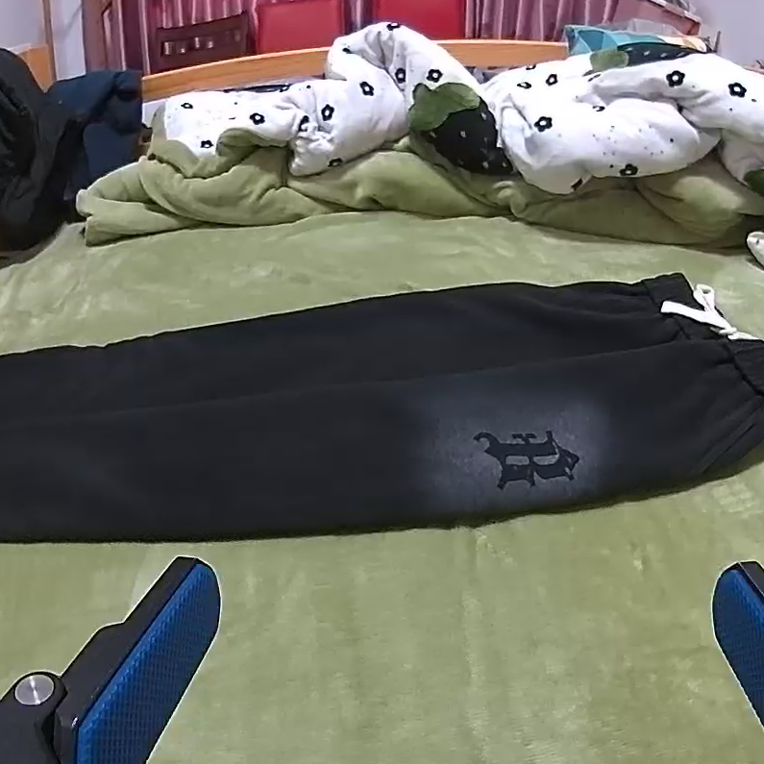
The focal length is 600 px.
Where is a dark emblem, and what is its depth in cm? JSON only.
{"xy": [532, 459], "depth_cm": 42.5}
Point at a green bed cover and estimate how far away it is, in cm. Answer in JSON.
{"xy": [511, 710], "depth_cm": 29.2}
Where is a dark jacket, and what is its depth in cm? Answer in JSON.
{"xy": [10, 142], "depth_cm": 76.0}
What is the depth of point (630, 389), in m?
0.479
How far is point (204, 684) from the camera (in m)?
0.293
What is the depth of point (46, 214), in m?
0.899
